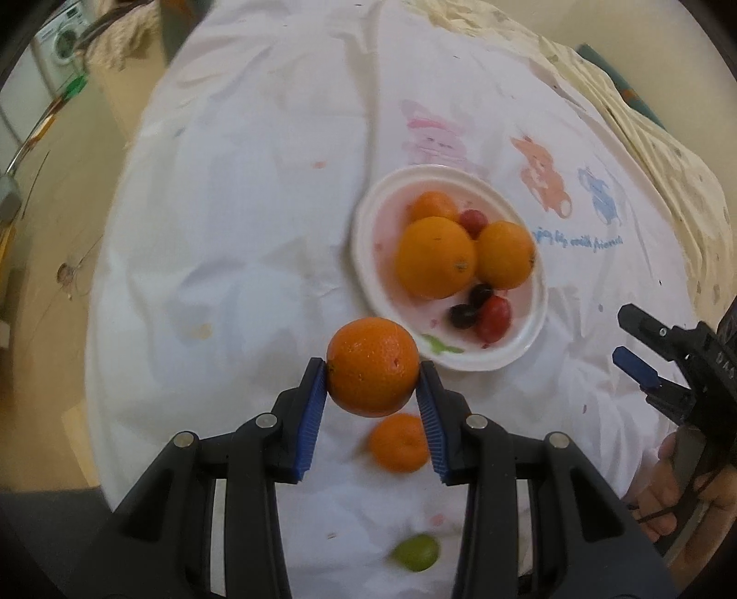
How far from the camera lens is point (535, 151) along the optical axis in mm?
340

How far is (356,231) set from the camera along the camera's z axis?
0.21 m

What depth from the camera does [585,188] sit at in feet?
1.14

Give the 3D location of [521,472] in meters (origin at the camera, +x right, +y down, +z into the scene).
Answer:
(0.043, 0.051, 0.061)

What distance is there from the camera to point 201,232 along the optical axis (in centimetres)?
17.5

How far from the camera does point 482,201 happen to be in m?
0.27

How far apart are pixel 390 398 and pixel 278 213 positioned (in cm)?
16.8

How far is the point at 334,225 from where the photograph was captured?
0.22m

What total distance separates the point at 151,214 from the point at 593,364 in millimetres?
472

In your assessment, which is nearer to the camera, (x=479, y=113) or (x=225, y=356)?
(x=225, y=356)

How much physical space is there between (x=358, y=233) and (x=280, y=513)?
212 mm

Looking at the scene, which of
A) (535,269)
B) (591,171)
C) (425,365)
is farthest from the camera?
(591,171)

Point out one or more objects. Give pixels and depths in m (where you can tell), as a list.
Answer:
- white plate (369, 240): 0.220 m
- green grape (416, 552)
- red cherry tomato (494, 318): 0.216 m
- small tangerine (400, 443): 0.167 m

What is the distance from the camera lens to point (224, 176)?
0.649ft

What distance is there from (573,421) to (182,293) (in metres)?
0.36

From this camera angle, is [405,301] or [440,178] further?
[440,178]

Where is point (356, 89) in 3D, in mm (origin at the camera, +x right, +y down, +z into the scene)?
(-17, -251, 278)

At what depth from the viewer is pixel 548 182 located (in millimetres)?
324
